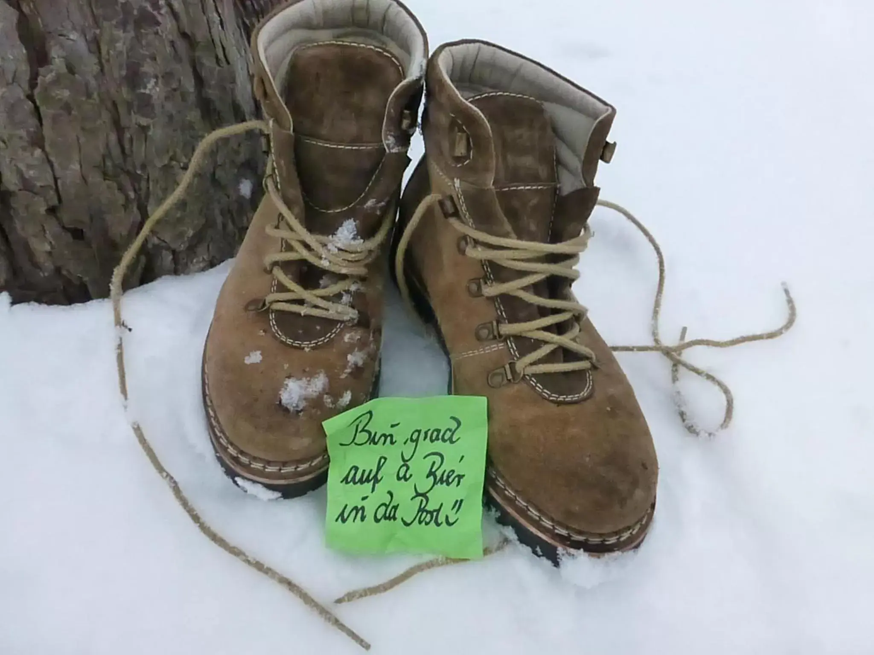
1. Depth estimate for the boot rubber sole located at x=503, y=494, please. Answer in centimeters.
Somewhere near 52.6 cm.
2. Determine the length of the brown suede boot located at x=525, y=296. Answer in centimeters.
It's about 27.4 cm long.
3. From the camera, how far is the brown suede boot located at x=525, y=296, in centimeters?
Estimated at 54.3 cm.
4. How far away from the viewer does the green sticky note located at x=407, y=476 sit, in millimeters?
Looks like 538 mm.
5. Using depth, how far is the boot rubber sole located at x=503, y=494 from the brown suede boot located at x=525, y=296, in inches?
~4.1 in
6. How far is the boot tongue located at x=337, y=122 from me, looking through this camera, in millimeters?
Roughly 550 mm.
